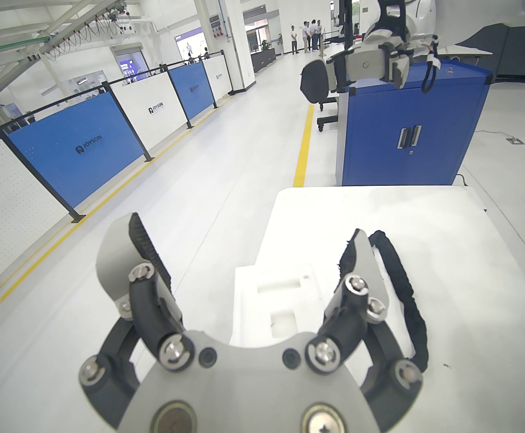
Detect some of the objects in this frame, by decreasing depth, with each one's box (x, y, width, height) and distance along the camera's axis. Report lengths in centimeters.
white barrier panel: [203, 55, 29, 46]; 475.2 cm
blue barrier panel: [169, 62, 45, 57]; 403.7 cm
white barrier panel: [112, 73, 75, 77]; 319.5 cm
blue barrier panel: [9, 93, 134, 114]; 229.4 cm
blue metal cabinet: [336, 62, 156, 124]; 100.3 cm
black fabric strap: [340, 230, 89, 142]; 34.0 cm

